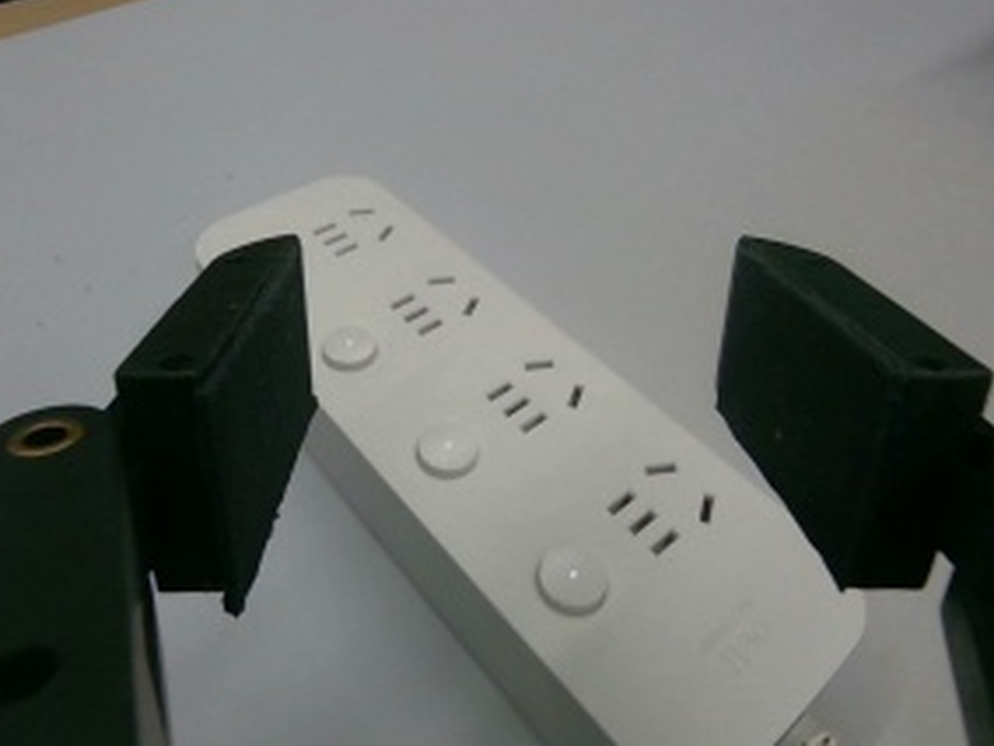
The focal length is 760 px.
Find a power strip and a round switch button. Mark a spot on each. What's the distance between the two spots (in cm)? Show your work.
Power strip: pixel (621, 579), depth ~ 16.1 cm
Round switch button: pixel (572, 572), depth ~ 16.0 cm
Difference across the image ~ 1.1 cm
Depth difference = 16.1 - 16.0 = 0.1 cm
Total distance = sqrt(difference across the image**2 + depth difference**2) = sqrt(1.1**2 + 0.1**2) = 1.1 cm
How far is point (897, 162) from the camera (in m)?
0.34
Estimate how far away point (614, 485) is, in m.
0.18
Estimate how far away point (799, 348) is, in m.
0.09
